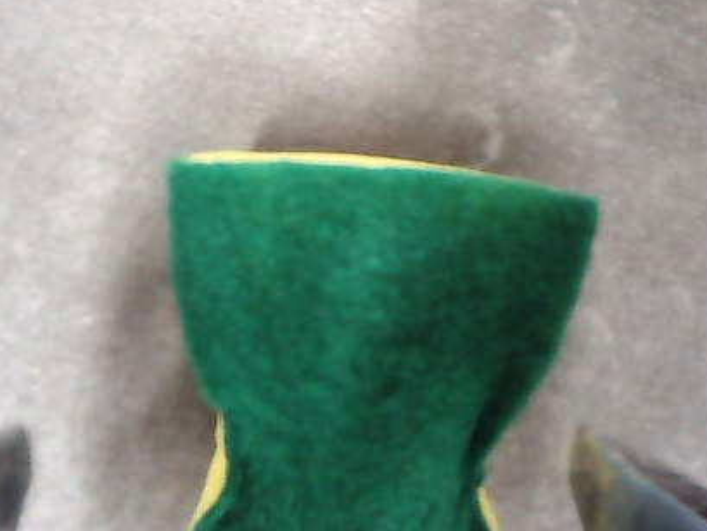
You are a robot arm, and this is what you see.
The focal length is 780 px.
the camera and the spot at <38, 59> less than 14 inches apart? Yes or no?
yes
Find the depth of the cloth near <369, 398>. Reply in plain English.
I'd say 4.5 inches.
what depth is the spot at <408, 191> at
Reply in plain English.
4.5 inches or so.
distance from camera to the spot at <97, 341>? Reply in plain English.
Roughly 6.0 inches.
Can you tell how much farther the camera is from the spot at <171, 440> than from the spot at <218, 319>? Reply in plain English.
1.3 inches, approximately.
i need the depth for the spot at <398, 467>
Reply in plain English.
4.6 inches from the camera.
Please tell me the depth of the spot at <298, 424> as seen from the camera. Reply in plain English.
I'd say 4.6 inches.
